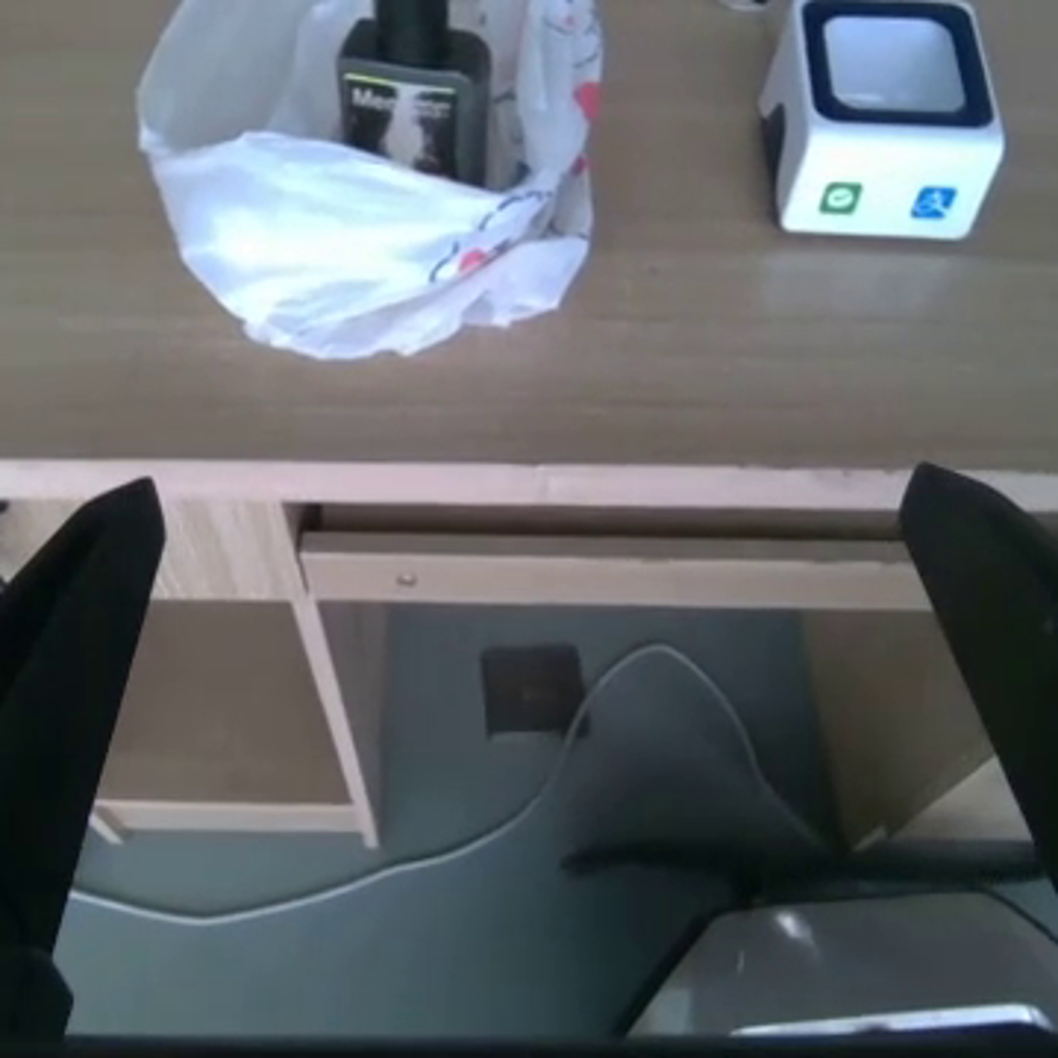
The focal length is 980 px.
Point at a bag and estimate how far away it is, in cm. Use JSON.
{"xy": [357, 254], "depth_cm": 40.1}
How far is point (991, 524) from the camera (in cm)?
10.9
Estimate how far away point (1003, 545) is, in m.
0.106
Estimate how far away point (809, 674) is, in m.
1.081
